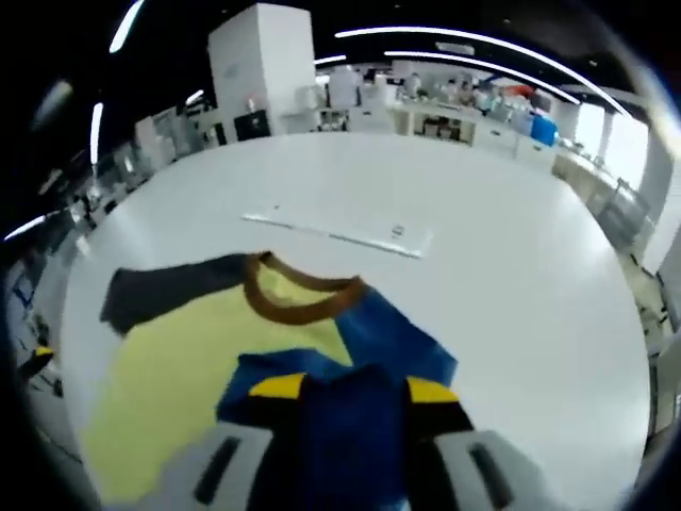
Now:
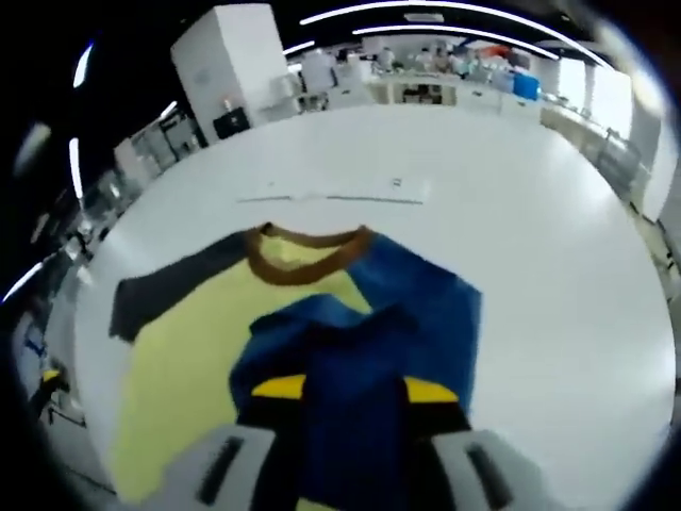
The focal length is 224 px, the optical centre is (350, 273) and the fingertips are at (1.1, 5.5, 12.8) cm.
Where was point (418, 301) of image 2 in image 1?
[397, 363]
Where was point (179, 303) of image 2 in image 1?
[173, 312]
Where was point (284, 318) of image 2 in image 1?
[269, 361]
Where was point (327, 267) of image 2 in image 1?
[317, 313]
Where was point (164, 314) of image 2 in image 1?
[157, 319]
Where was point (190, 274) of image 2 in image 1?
[187, 283]
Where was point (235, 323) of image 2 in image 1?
[225, 348]
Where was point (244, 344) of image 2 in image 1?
[232, 371]
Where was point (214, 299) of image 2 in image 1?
[206, 318]
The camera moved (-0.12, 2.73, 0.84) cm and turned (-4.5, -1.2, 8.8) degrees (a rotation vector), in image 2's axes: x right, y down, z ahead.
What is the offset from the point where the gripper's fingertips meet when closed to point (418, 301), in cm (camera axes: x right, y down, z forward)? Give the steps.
In image 1: (397, 363)
Lens distortion: too large to triangulate
Depth by eye ≈ 15.2 cm
Right of the camera ≈ 4.8 cm
Down from the camera ≈ 2.0 cm
From the fingertips = (right, down, depth) − fingertips = (4.8, 2.0, 15.2) − (1.1, 5.5, 12.8) = (3.7, -3.5, 2.4) cm
If I closed now, would that point be between the fingertips? no
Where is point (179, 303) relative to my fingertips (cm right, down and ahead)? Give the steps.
In image 1: (173, 312)
Lens distortion: too large to triangulate
Depth by eye ≈ 19.8 cm
Right of the camera ≈ -19.4 cm
Down from the camera ≈ 3.5 cm
From the fingertips = (right, down, depth) − fingertips = (-19.4, 3.5, 19.8) − (1.1, 5.5, 12.8) = (-20.5, -2.0, 7.0) cm
If I closed now, would that point be between the fingertips? no
